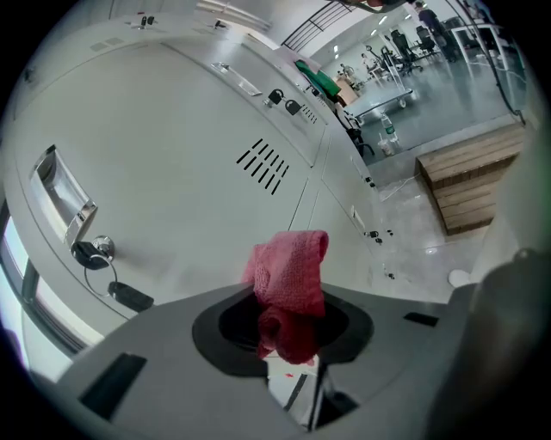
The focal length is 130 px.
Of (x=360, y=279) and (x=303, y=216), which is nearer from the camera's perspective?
(x=303, y=216)

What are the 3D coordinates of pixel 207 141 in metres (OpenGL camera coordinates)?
(-0.073, 0.082, -0.117)

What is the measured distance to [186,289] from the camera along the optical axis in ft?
0.269

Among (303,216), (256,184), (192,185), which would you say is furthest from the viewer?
(303,216)

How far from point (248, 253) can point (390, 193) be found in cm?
144.7

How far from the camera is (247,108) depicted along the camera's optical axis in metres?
0.162

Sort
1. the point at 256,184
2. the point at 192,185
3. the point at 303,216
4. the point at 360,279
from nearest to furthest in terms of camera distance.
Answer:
the point at 192,185 < the point at 256,184 < the point at 303,216 < the point at 360,279

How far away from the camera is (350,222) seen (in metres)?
0.303

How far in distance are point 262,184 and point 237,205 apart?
0.044 meters

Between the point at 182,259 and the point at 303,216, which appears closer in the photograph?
the point at 182,259

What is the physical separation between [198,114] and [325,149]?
0.289 meters

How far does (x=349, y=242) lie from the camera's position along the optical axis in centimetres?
27.6

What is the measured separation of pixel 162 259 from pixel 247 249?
74 millimetres

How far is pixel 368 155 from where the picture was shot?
42.24 inches

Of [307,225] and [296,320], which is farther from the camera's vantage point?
[307,225]

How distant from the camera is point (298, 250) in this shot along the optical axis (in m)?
0.079

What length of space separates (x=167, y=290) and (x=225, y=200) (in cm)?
9.1

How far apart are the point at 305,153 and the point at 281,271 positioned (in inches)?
8.85

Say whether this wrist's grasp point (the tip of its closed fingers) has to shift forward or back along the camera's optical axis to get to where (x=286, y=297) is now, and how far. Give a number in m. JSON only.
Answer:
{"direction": "back", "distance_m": 0.038}

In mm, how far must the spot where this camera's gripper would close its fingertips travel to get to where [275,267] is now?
32

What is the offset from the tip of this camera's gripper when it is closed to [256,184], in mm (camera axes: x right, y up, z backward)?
(-31, 93, -36)

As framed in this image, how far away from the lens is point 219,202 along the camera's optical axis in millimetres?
115

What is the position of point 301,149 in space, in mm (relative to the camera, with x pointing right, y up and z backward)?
(47, 129, -225)

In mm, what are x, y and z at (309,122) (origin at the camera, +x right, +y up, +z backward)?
(85, 248, -285)

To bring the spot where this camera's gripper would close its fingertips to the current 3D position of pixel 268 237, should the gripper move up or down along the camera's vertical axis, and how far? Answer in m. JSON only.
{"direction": "up", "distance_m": 0.032}

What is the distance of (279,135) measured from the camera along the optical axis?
0.193 meters

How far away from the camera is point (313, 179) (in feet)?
0.748
